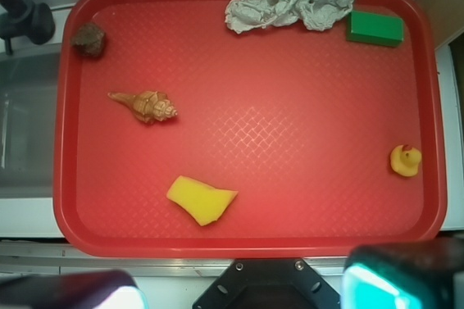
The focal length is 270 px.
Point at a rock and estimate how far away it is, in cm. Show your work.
Location: (89, 39)
Edges: (78, 29), (102, 51)
Span in pixels = √((102 − 78)² + (51 − 29)²) = 33 px
Physical span ≈ 3.3 cm
Distance = focal length × physical span / span in pixels = 270 × 3.3 / 33 = 27.0 cm
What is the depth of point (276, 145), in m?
0.29
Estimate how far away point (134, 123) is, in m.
0.29
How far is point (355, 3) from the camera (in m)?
0.29
